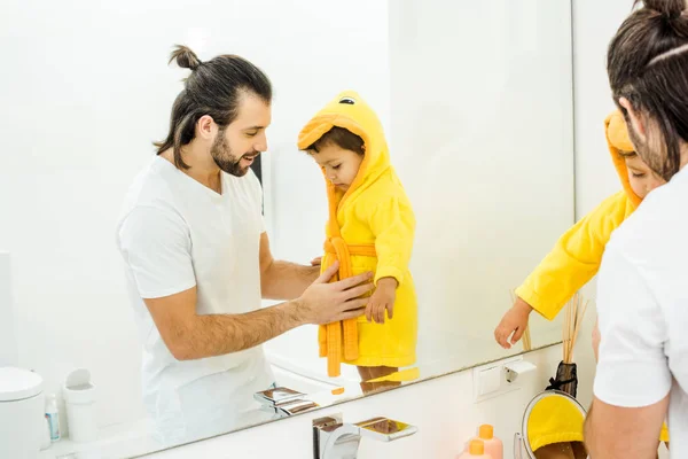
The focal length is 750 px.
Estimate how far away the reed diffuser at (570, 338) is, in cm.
162.5
